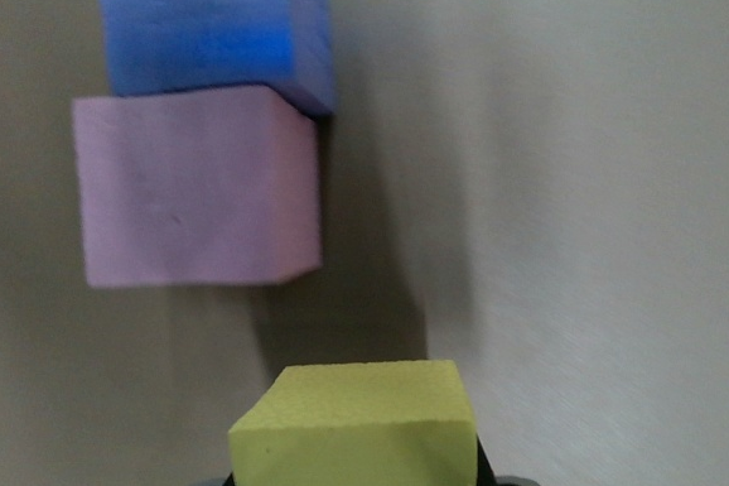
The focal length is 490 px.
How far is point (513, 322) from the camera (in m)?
0.21
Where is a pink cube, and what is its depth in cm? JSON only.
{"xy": [198, 181], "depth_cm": 14.8}
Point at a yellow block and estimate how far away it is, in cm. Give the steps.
Location: (355, 456)
Endpoints: (232, 465), (476, 465)
Apparent size = 476 - 232 = 244 px
True size: about 5.8 cm
Distance = focal length * true size / apparent size = 490 * 5.8 / 244 = 11.6 cm
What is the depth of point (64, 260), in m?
0.22
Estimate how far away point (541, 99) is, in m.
0.20
